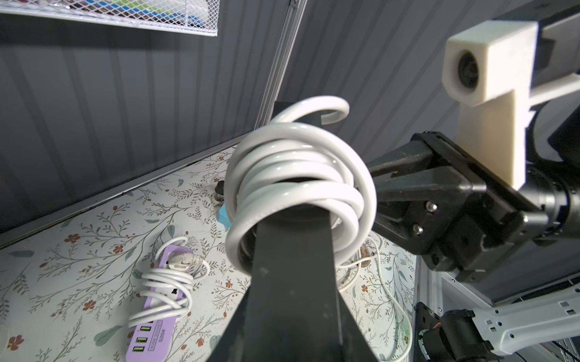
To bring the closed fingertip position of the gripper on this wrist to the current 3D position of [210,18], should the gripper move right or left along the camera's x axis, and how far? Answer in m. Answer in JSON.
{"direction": "left", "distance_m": 0.117}

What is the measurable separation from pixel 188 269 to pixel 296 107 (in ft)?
1.16

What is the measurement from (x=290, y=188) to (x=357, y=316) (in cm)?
51.1

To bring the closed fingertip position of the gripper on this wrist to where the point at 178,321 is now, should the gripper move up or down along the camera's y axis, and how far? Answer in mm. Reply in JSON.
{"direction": "down", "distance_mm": 173}

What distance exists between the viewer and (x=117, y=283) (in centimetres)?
34.8

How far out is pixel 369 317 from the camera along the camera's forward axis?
18.73 inches

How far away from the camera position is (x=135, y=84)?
1.266ft

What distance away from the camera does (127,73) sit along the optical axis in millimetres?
365

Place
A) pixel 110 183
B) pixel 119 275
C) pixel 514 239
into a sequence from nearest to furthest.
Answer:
pixel 514 239
pixel 119 275
pixel 110 183

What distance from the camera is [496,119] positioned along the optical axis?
0.11 metres

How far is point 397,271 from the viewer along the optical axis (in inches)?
23.59

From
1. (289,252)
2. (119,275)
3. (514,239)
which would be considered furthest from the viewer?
(119,275)

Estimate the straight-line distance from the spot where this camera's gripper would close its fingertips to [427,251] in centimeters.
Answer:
11.5

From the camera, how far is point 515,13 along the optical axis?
9.2 centimetres

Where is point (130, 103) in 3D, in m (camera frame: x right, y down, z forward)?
(-0.313, -0.142, 0.400)

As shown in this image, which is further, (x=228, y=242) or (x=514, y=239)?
(x=514, y=239)

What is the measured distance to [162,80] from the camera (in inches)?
16.69

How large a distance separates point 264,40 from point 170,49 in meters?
0.29

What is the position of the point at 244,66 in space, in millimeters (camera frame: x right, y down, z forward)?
(-130, -311, 589)

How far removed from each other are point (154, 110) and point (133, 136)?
0.226 ft

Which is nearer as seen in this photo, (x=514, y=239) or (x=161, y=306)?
(x=514, y=239)

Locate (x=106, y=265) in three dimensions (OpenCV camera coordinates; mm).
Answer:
(-323, 140, 358)

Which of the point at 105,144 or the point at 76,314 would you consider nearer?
the point at 76,314

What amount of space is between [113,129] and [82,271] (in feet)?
0.80

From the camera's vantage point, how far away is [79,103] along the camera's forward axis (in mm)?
335

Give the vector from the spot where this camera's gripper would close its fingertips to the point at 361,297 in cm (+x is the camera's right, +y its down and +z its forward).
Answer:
(17.6, 21.9, 40.6)

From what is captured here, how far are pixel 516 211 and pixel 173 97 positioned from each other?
1.845 feet
